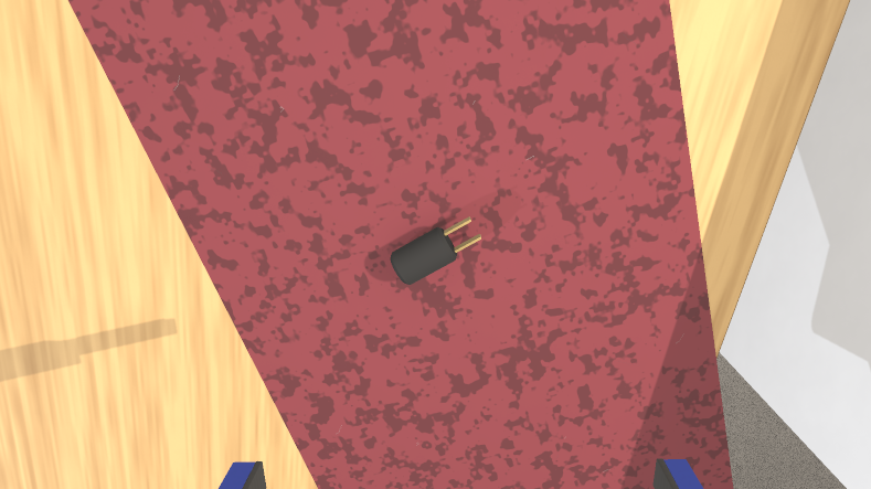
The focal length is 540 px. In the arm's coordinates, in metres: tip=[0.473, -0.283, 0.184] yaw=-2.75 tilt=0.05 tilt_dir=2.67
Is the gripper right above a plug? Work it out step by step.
Plug: pixel (428, 253)
Going straight down, the gripper lands at: (446, 244)
Error right in the image ≈ -0.011 m
Error up in the image ≈ -0.005 m
Image right, in the arm's axes = (cos(yaw), sin(yaw)) = (cos(-2.75), sin(-2.75)) = (-0.924, -0.382)
Image up, in the arm's axes = (-sin(yaw), cos(yaw)) = (0.382, -0.924)
Move = error right × image right + error up × image up = -0.011 × (-0.924, -0.382) + (-0.005) × (0.382, -0.924) = (0.008, 0.009) m
Goal = tip + move = (0.473, -0.283) + (0.008, 0.009) = (0.481, -0.274) m
Distance to move = √(0.008² + 0.009²) = 0.012 m
Lined up (within 0.02 m)? 0.012 < 0.02, so yes
